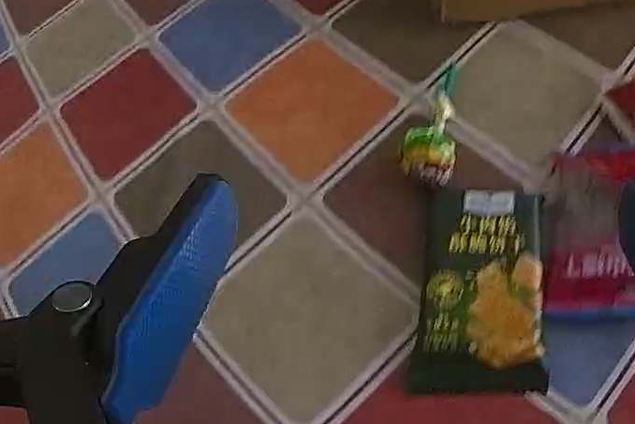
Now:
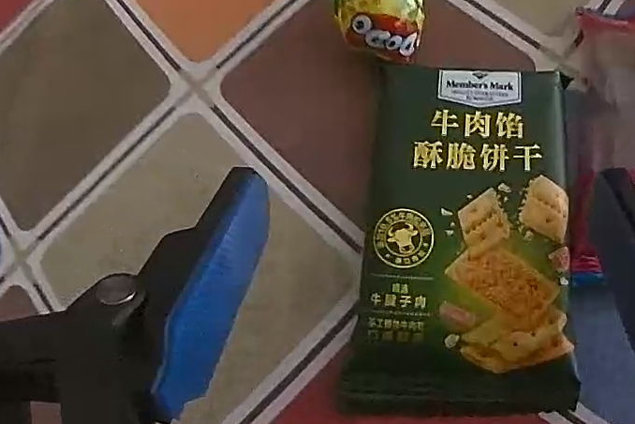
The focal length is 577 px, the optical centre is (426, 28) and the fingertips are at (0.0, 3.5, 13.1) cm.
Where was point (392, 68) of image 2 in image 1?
[435, 191]
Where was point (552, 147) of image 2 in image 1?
[532, 238]
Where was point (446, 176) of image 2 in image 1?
[469, 255]
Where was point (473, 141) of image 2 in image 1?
[485, 234]
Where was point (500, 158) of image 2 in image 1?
[501, 244]
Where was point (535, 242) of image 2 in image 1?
[521, 291]
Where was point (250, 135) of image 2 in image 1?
[344, 231]
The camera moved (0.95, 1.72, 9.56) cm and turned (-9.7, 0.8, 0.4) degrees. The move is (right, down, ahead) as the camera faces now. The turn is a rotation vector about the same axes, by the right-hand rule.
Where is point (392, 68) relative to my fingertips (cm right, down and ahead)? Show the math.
Same point in image 1: (435, 191)
Lens distortion: small
Corrected for the turn = (435, 191) rotated by (9.7, -0.8, -0.4) degrees = (428, 89)
Parallax in x = 428 - 392 = 36 px
Pixels from centre = 428 - 426 = 2 px
Depth = (focal length × move right - pixels from centre × move ahead) / parallax = (577 × 0.95 - 2 × 9.56) / 36 = (548.15 - 19.12) / 36 = 529.03 / 36 = 14.7 cm
Right of the camera = (x - centre x) × depth / focal length = (392 - 426) × 14.7 / 577 = -0.9 cm
Down from the camera = (y - centre y) × depth / focal length = (68 - 28) × 14.7 / 577 = 1.0 cm
From the fingertips = (right, down, depth) - fingertips = (-0.9, 1.0, 14.7) - (0.0, 3.5, 13.1) = (-0.9, -2.5, 1.6) cm
Between the fingers? no
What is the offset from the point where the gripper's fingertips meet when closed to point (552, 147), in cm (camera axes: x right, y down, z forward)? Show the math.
Same point in image 1: (532, 238)
Lens distortion: too large to triangulate
Depth ≈ 13.3 cm
Right of the camera = (x - centre x) × depth / focal length = (552 - 426) × 13.3 / 577 = 2.9 cm
Down from the camera = (y - centre y) × depth / focal length = (147 - 28) × 13.3 / 577 = 2.7 cm
From the fingertips = (right, down, depth) - fingertips = (2.9, 2.7, 13.3) - (0.0, 3.5, 13.1) = (2.9, -0.8, 0.2) cm
Between the fingers? maybe
